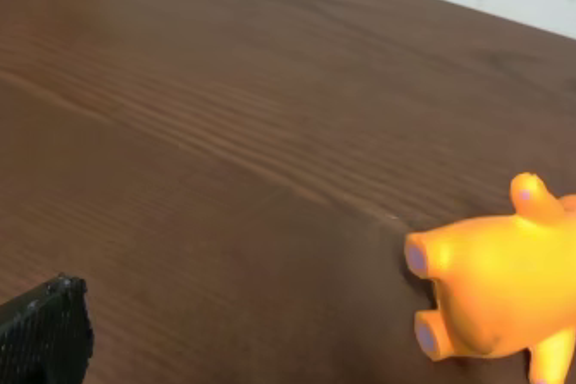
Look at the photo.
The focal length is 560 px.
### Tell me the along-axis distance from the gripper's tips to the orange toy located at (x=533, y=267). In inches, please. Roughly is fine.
5

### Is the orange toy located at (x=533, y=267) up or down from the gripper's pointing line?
down

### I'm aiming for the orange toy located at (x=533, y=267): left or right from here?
right

